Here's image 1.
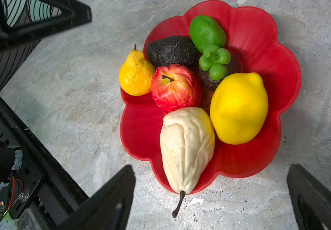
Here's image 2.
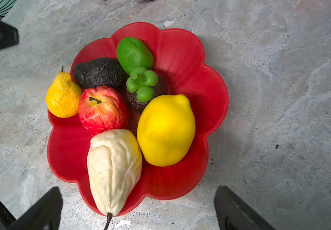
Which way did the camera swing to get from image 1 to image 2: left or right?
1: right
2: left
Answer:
1
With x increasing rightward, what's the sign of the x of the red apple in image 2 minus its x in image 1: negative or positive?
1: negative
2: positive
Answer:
1
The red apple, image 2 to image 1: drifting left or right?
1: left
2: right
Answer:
2
